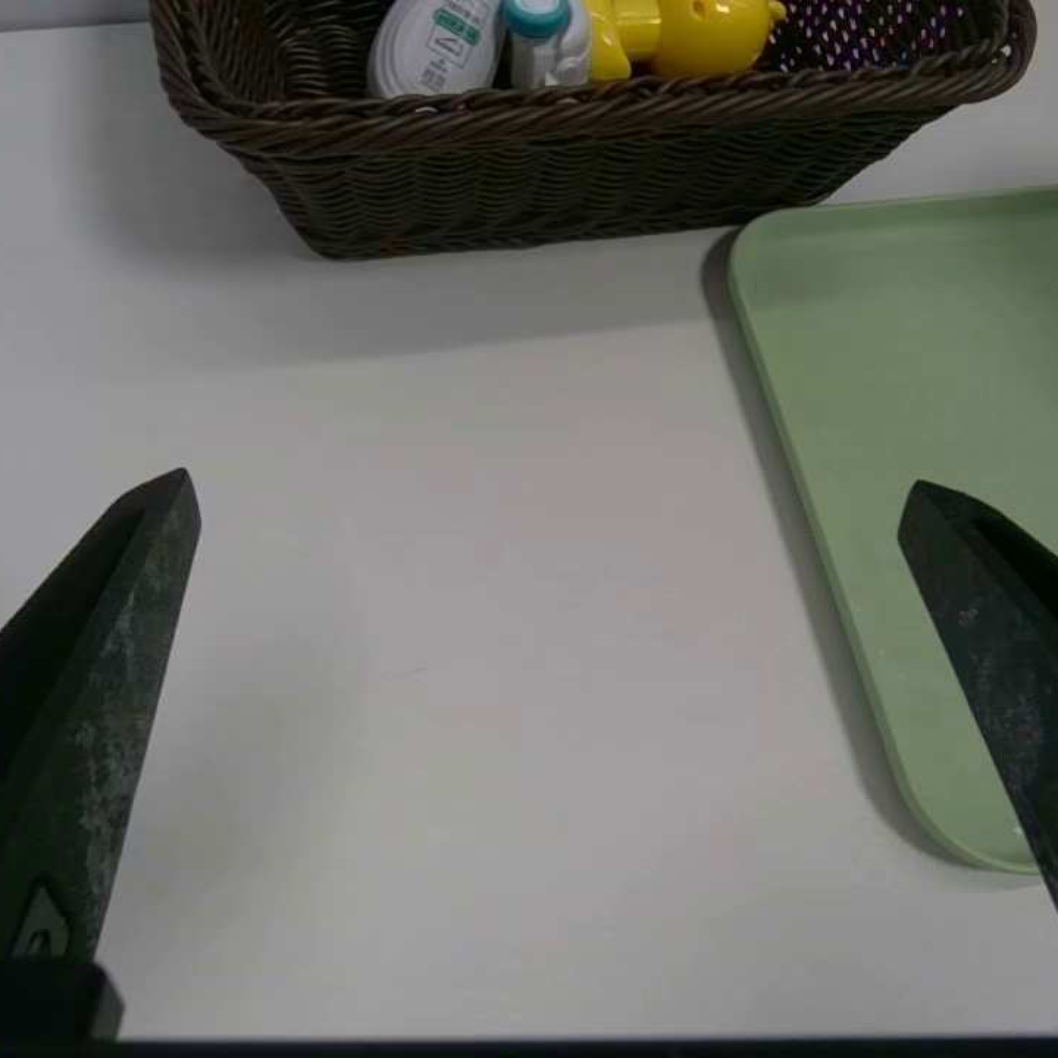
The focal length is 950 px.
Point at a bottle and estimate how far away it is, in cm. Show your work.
Location: (457, 63)
Endpoints: (372, 49), (498, 49)
Size in pixels = 498 - 372 = 126 px
Real size ~ 4.9 cm
Distance from the camera = focal length * real size / size in pixels = 950 * 4.9 / 126 = 36.9 cm
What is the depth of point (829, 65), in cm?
41.2
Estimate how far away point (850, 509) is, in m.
0.348
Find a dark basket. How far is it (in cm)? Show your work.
Location: (641, 156)
Endpoints: (194, 128), (919, 128)
Size in pixels = 919 - 194 = 725 px
Real size ~ 25.8 cm
Distance from the camera = focal length * real size / size in pixels = 950 * 25.8 / 725 = 33.8 cm
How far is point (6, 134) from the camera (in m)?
0.422
